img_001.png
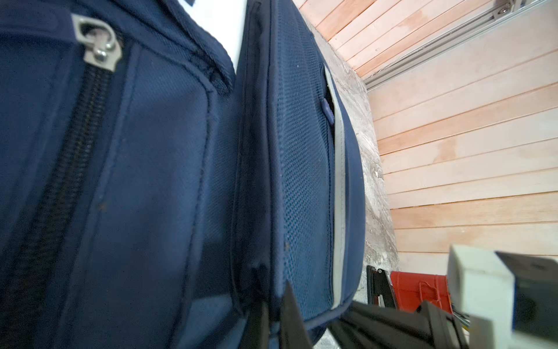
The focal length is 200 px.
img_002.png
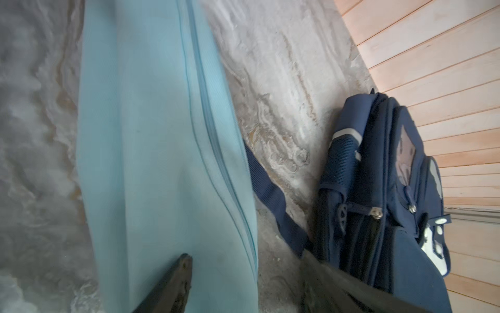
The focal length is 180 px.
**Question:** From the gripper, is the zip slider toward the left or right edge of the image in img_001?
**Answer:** left

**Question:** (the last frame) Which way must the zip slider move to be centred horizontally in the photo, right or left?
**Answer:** left

